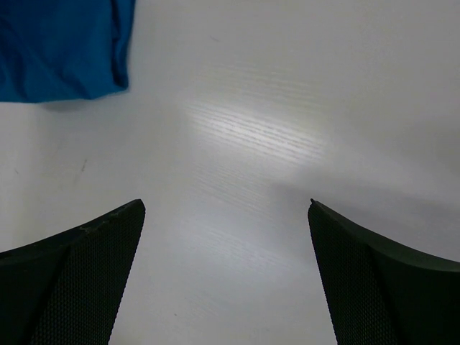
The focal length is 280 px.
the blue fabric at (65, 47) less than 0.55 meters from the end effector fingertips yes
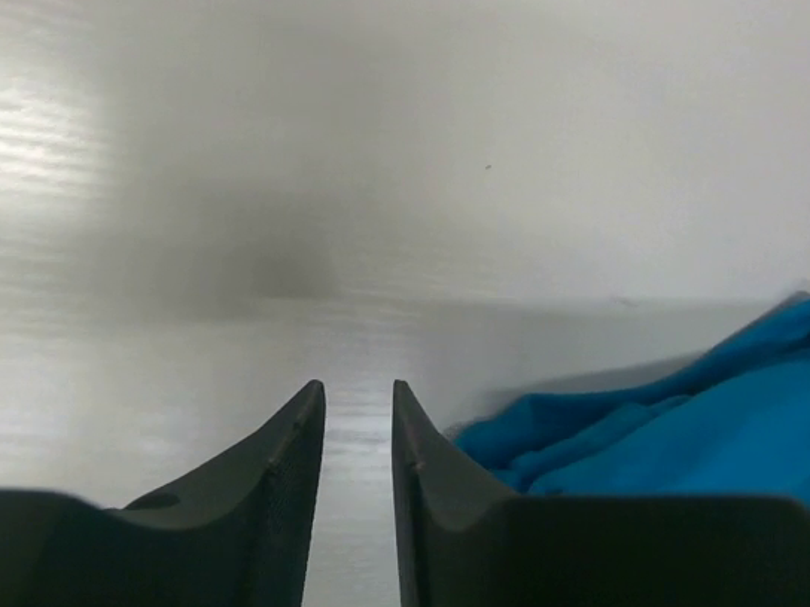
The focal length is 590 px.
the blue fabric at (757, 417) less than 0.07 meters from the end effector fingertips no
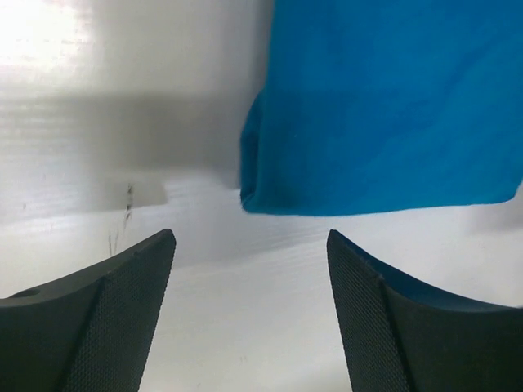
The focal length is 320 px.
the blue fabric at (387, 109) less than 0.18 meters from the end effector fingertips yes
